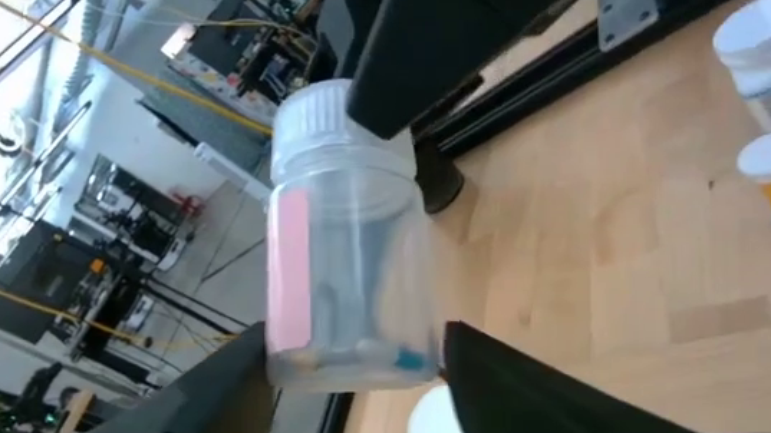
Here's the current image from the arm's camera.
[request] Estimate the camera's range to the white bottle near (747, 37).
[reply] 245 mm
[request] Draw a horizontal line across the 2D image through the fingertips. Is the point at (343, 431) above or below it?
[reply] below
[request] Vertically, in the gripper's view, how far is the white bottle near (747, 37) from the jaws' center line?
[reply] up: 82 mm
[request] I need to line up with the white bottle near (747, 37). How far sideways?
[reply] right: 213 mm
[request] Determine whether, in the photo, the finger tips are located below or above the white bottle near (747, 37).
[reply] below
